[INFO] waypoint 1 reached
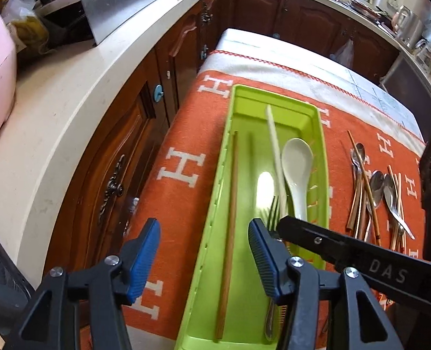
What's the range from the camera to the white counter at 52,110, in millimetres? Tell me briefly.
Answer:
135 millimeters, roughly.
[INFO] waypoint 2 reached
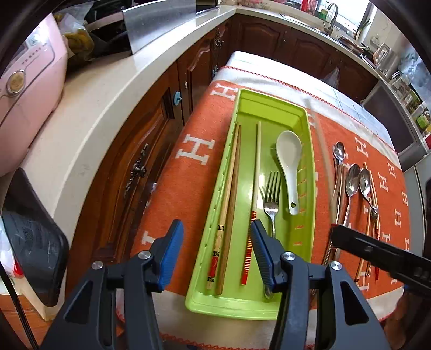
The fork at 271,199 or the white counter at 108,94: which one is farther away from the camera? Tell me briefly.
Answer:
The fork sits farther back.
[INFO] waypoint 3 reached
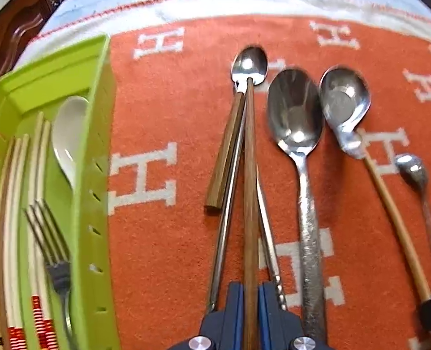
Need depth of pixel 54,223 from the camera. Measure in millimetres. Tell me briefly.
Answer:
That's 156 millimeters.
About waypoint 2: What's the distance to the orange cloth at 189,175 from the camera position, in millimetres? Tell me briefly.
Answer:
Estimated at 216 millimeters.
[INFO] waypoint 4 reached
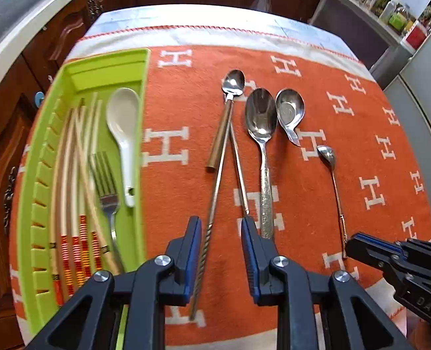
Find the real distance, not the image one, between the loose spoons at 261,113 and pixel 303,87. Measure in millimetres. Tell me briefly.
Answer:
About 121 millimeters, straight-line.
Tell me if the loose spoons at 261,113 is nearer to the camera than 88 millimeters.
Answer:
No
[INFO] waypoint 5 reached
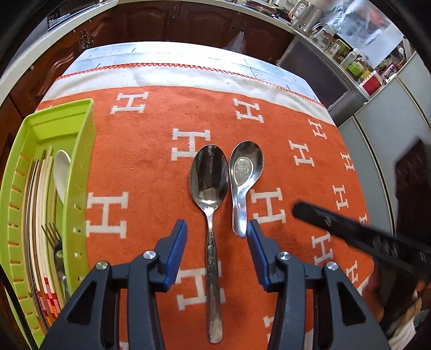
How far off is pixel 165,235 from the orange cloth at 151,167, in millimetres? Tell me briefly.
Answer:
It comes to 70 millimeters.
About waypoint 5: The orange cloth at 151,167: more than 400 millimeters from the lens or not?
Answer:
No
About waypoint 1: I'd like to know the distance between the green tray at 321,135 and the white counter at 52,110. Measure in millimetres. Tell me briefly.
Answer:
I'd say 295 millimeters.
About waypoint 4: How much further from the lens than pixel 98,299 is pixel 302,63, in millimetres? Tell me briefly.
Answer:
Approximately 245 millimeters.
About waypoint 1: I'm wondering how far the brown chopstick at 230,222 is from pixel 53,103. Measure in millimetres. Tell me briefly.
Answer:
They're about 225 millimeters apart.
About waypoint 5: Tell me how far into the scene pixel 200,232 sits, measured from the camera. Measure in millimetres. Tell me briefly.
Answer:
The depth is 153 millimeters.
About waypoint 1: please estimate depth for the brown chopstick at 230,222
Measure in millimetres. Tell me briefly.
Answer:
Roughly 203 millimeters.
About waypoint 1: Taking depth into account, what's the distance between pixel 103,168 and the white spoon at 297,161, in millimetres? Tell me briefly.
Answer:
Around 256 millimeters.
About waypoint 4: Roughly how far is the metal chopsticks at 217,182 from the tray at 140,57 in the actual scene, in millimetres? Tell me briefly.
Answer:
Around 171 millimeters.
